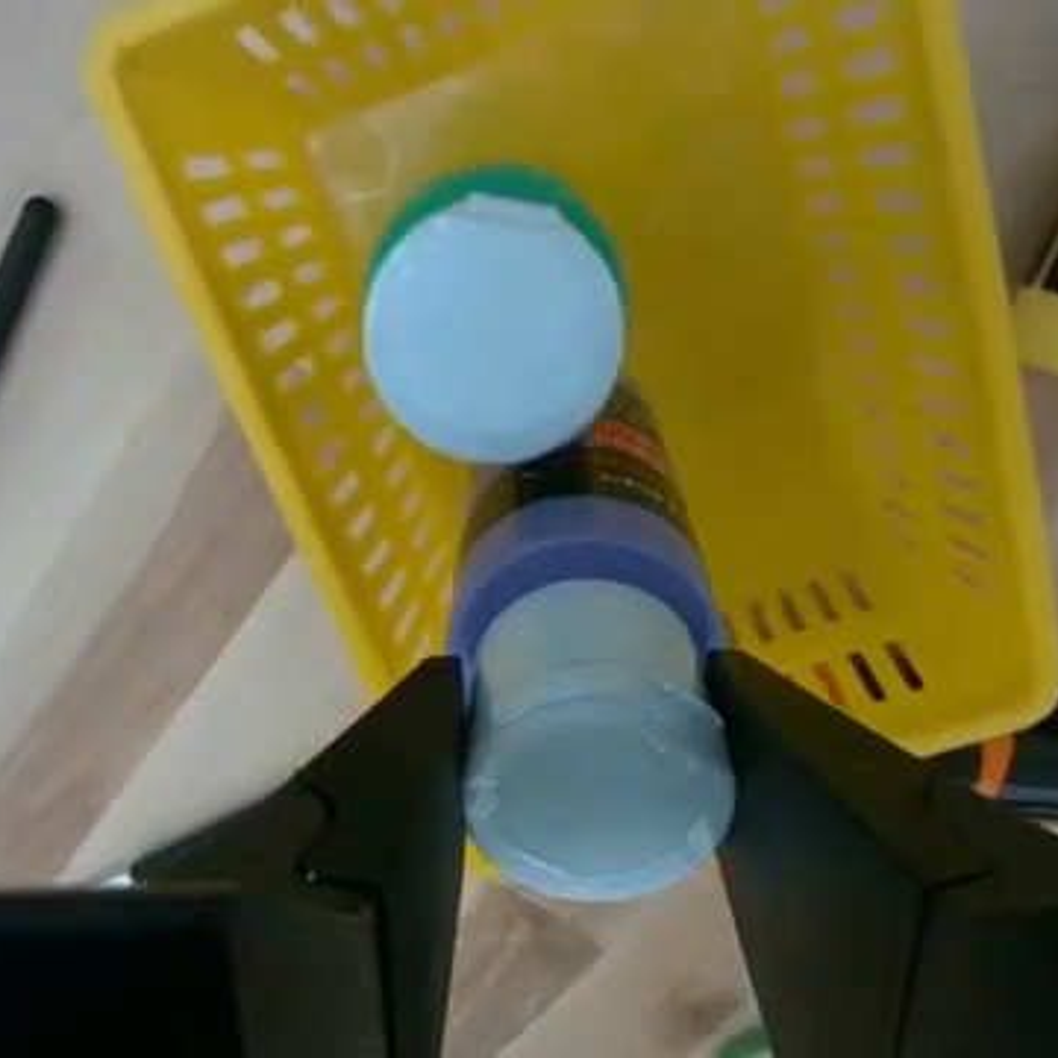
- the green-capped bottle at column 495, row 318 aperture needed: 27 millimetres
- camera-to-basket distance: 164 millimetres
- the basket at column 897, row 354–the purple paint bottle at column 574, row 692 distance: 107 millimetres
